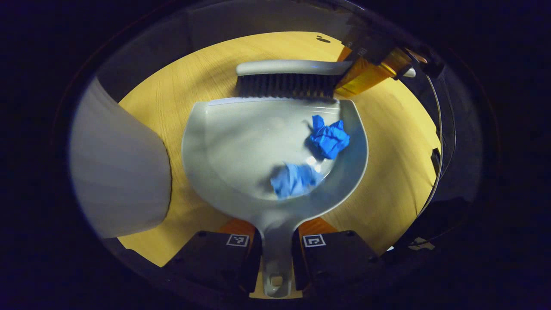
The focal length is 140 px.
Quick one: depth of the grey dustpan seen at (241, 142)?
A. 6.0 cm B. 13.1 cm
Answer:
B
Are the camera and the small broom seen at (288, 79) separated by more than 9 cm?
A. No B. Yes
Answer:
B
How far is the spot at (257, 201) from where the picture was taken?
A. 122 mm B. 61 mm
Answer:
A
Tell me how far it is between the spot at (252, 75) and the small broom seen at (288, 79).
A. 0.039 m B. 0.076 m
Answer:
A
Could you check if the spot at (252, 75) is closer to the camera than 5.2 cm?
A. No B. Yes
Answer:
A
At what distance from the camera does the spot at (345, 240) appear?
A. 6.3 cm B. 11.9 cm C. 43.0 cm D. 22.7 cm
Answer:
A
